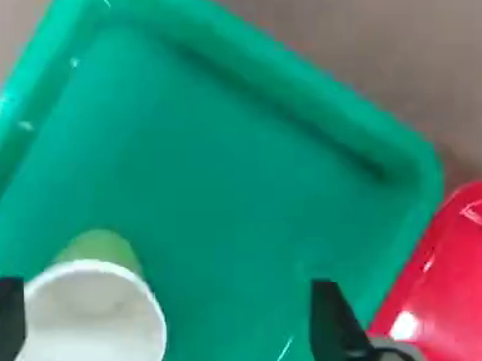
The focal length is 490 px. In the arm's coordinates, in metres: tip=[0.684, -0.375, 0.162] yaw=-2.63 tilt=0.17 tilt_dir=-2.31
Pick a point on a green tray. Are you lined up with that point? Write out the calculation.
Green tray: at (150, 118)
Where the gripper would land: (148, 189)
Gap right in the image: about 0.002 m
Gap up in the image: about 0.046 m
Image right, in the arm's axes = (cos(yaw), sin(yaw)) = (cos(-2.63), sin(-2.63)) = (-0.872, -0.490)
Image up, in the arm's axes = (-sin(yaw), cos(yaw)) = (0.490, -0.872)
Move = gap right * image right + gap up * image up = 0.002 * (-0.872, -0.490) + 0.046 * (0.490, -0.872) = (0.021, -0.041) m
Target = tip + move = (0.684, -0.375) + (0.021, -0.041) = (0.705, -0.416) m
Length of the move = sqrt(0.021^2 + (-0.041)^2) = 0.046 m
Lined up (within 0.02 m)? 0.046 >= 0.02, so no
